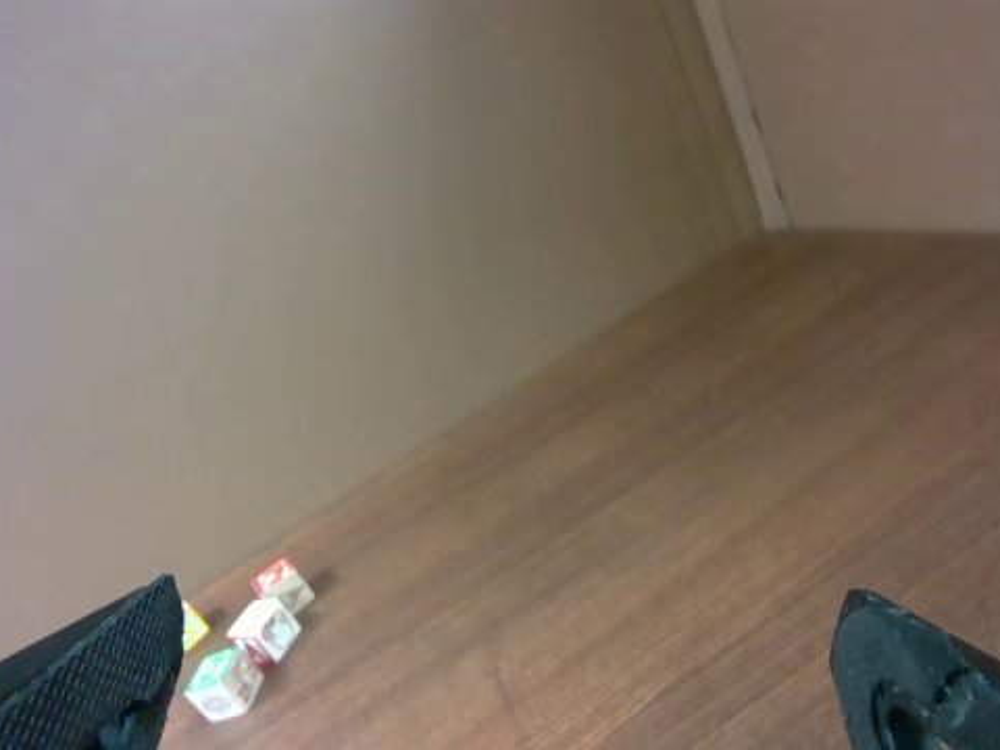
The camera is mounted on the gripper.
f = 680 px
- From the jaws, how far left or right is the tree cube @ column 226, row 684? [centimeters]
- Left 17.6 cm.
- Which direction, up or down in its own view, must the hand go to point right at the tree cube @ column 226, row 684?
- Down.
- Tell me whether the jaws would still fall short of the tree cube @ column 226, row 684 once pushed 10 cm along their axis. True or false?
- True.
